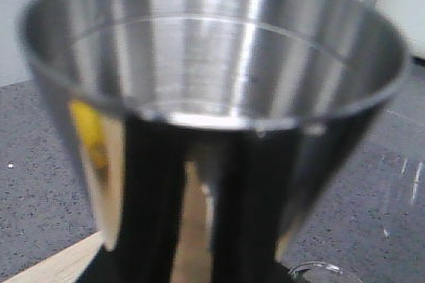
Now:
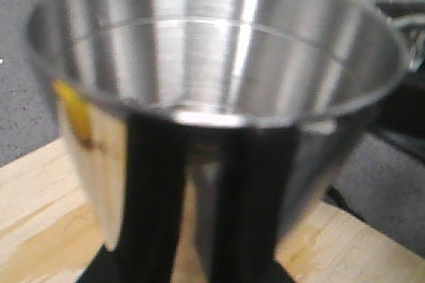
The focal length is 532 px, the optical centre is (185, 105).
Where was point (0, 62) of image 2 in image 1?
[10, 166]
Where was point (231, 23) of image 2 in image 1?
moved
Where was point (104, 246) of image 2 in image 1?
on the gripper
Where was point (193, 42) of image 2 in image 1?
moved
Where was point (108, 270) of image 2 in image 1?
on the gripper
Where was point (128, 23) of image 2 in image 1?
moved
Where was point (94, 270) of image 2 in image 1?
on the gripper
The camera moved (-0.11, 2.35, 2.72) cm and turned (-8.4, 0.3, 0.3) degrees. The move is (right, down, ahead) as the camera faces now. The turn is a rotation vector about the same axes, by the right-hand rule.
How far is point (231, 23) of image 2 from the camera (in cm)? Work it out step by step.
In image 1: it moved, so can't triangulate
Depth ~ 10.0 cm
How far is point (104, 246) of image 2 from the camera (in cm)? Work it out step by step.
In image 1: it moves with the camera, so can't triangulate
Depth ~ 9.2 cm
